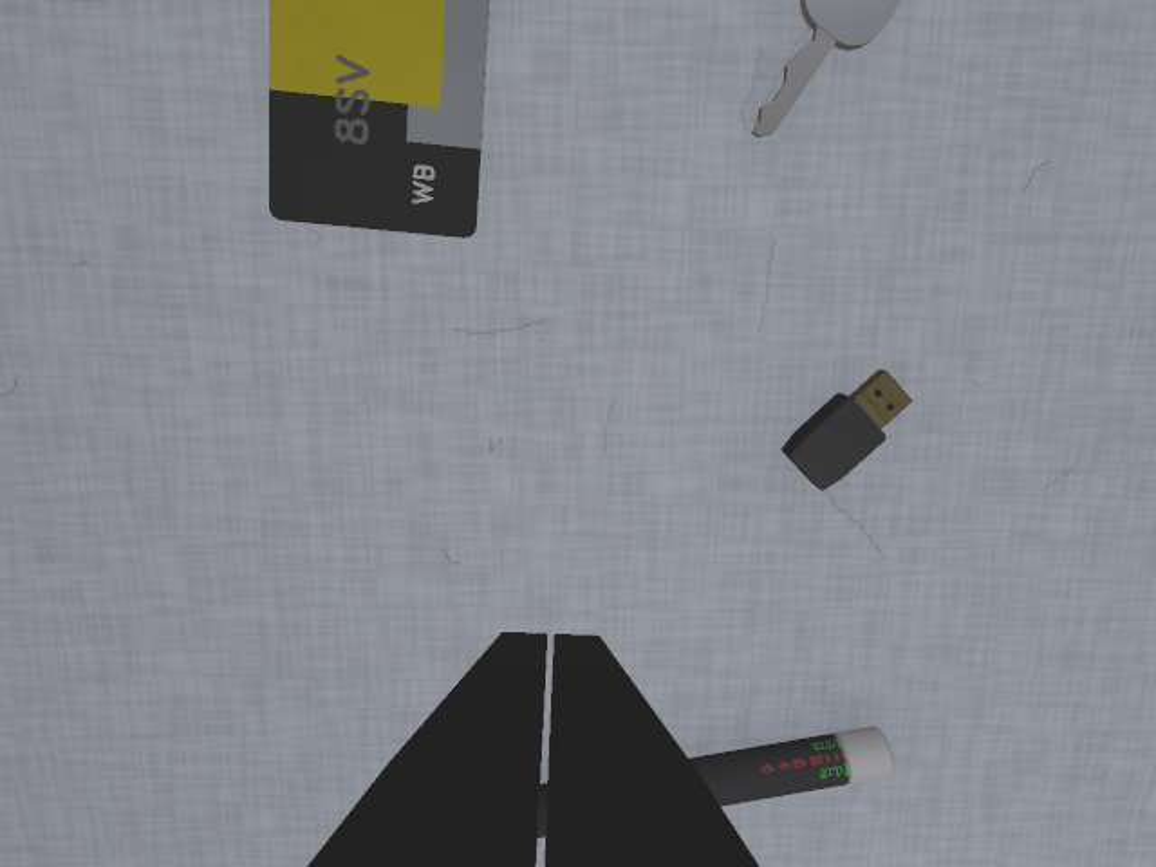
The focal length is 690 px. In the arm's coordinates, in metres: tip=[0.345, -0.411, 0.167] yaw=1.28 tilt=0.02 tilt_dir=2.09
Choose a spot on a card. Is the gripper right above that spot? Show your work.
Card: pixel (378, 112)
Spot straight below the gripper: (552, 499)
Offset right in the image ≈ -0.049 m
Offset up in the image ≈ 0.101 m
Image right, in the arm's axes = (cos(yaw), sin(yaw)) = (cos(1.28), sin(1.28)) = (0.287, 0.958)
Image up, in the arm's axes = (-sin(yaw), cos(yaw)) = (-0.958, 0.287)
Move = offset right · image right + offset up · image up = -0.049 · (0.287, 0.958) + 0.101 · (-0.958, 0.287) = (-0.111, -0.018) m
New position = tip + move = (0.345, -0.411) + (-0.111, -0.018) = (0.234, -0.429) m
Length of the move = √((-0.111)² + (-0.018)²) = 0.112 m
Lined up (within 0.02 m)? 0.112 ≥ 0.02, so no
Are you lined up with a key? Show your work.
Key: pixel (828, 33)
Spot straight below the gripper: (552, 499)
Offset right in the image ≈ 0.064 m
Offset up in the image ≈ 0.126 m
Image right, in the arm's axes = (cos(yaw), sin(yaw)) = (cos(1.28), sin(1.28)) = (0.287, 0.958)
Image up, in the arm's axes = (-sin(yaw), cos(yaw)) = (-0.958, 0.287)
Move = offset right · image right + offset up · image up = 0.064 · (0.287, 0.958) + 0.126 · (-0.958, 0.287) = (-0.102, 0.097) m
New position = tip + move = (0.345, -0.411) + (-0.102, 0.097) = (0.243, -0.314) m
Length of the move = √((-0.102)² + 0.097²) = 0.141 m
Lined up (within 0.02 m)? 0.141 ≥ 0.02, so no
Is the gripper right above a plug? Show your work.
Plug: pixel (846, 430)
Spot straight below the gripper: (552, 499)
Offset right in the image ≈ 0.079 m
Offset up in the image ≈ 0.026 m
Image right, in the arm's axes = (cos(yaw), sin(yaw)) = (cos(1.28), sin(1.28)) = (0.287, 0.958)
Image up, in the arm's axes = (-sin(yaw), cos(yaw)) = (-0.958, 0.287)
Move = offset right · image right + offset up · image up = 0.079 · (0.287, 0.958) + 0.026 · (-0.958, 0.287) = (-0.002, 0.083) m
New position = tip + move = (0.345, -0.411) + (-0.002, 0.083) = (0.343, -0.328) m
Length of the move = √((-0.002)² + 0.083²) = 0.083 m
Lined up (within 0.02 m)? 0.083 ≥ 0.02, so no
